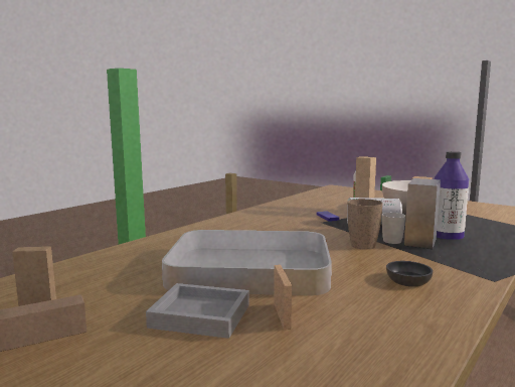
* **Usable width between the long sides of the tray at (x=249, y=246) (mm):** 203
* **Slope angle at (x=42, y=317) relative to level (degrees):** 90
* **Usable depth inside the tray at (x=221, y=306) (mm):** 15
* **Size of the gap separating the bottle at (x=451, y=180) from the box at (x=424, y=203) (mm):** 16
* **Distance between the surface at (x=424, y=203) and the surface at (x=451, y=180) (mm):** 103
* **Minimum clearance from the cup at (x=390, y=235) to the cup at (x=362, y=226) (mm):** 20
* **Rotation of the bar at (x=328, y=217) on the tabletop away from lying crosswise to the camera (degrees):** 72
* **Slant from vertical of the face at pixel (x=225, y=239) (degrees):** 0
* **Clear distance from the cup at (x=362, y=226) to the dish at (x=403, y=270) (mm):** 123
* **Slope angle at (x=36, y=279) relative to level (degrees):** 90
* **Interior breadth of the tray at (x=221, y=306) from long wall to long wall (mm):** 80
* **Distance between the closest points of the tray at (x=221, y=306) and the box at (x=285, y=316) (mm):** 36
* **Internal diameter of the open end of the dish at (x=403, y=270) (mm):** 67
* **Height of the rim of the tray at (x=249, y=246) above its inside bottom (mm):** 38
